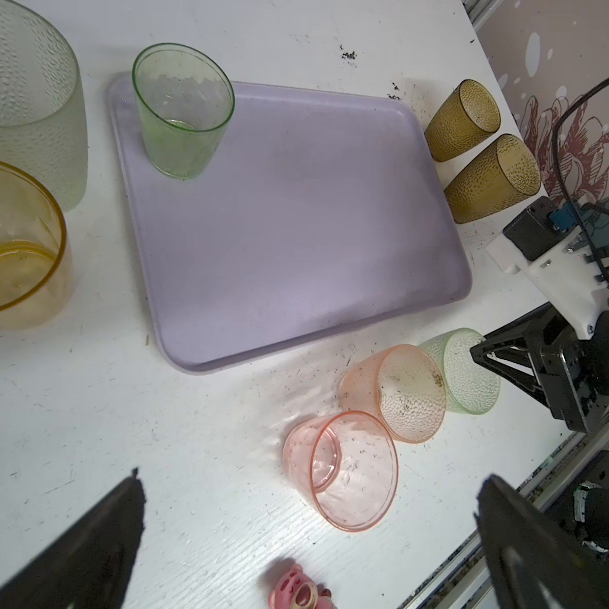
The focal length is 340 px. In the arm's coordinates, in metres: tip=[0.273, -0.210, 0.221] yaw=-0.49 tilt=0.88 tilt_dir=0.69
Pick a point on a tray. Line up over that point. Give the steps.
Tray: at (307, 242)
Going straight down, the gripper lands at: (196, 448)
Offset right in the picture ≈ 0.094 m
Offset up in the picture ≈ 0.187 m
Picture right, in the arm's axes = (cos(yaw), sin(yaw)) = (cos(-0.49), sin(-0.49)) = (0.882, -0.471)
Picture up, in the arm's axes = (-sin(yaw), cos(yaw)) = (0.471, 0.882)
Move = offset right * picture right + offset up * picture up = 0.094 * (0.882, -0.471) + 0.187 * (0.471, 0.882) = (0.171, 0.121) m
New position = tip + move = (0.273, -0.210) + (0.171, 0.121) = (0.444, -0.089) m
Length of the move = sqrt(0.171^2 + 0.121^2) = 0.209 m
Lined up to begin with (within 0.02 m)? 0.209 >= 0.02, so no
